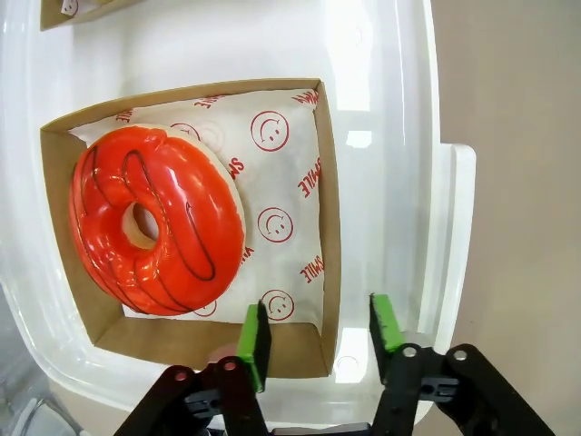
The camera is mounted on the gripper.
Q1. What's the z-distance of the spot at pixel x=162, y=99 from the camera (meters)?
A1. 0.134

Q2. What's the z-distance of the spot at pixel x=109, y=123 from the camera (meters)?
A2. 0.145

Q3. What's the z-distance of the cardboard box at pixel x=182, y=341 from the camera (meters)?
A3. 0.169

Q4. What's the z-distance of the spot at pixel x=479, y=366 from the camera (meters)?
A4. 0.086

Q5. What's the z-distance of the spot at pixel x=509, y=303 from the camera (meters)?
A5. 0.162

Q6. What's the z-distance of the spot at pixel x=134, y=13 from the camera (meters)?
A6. 0.135

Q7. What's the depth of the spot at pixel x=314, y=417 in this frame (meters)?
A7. 0.179

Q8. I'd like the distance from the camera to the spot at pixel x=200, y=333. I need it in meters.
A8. 0.172

